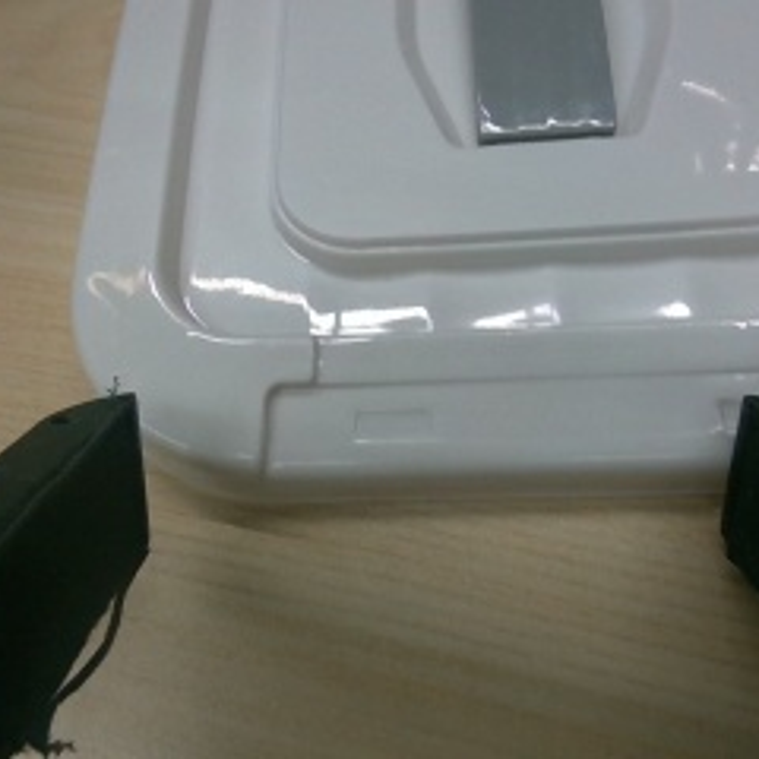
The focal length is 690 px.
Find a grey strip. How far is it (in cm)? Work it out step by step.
Location: (539, 39)
Opposite edges: (474, 73), (607, 64)
Apparent size = sqrt((607 - 474)^2 + (73 - 64)^2) = 133 px
True size ≈ 2.4 cm
Distance = focal length * true size / apparent size = 690 * 2.4 / 133 = 12.5 cm
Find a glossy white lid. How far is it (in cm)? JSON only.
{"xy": [393, 308], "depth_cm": 11.7}
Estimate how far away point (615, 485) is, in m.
0.10
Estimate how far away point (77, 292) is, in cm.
11.9
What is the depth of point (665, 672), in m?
0.10
